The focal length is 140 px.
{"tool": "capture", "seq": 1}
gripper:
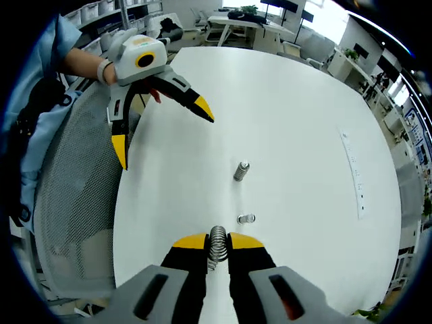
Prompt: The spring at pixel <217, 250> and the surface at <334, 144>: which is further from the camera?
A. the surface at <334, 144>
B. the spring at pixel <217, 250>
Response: A

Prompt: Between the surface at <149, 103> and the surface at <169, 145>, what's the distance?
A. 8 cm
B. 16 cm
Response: B

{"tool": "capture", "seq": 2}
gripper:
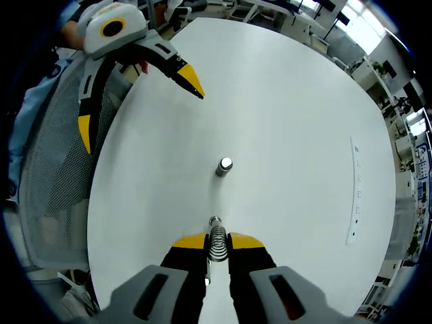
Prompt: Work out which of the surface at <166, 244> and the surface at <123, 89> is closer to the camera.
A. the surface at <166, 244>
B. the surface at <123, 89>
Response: A

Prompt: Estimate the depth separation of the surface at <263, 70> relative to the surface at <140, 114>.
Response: 5 cm

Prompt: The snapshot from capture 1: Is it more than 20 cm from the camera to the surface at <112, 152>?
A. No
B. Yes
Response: B

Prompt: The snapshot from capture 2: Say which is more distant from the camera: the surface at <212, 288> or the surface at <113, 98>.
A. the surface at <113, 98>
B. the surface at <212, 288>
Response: A

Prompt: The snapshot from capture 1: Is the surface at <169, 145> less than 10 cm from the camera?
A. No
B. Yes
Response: A

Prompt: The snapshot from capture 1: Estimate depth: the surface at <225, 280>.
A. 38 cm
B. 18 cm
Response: B

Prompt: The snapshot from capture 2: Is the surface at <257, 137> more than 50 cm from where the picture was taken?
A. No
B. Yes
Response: A

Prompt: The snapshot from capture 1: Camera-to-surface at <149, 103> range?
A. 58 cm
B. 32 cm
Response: B

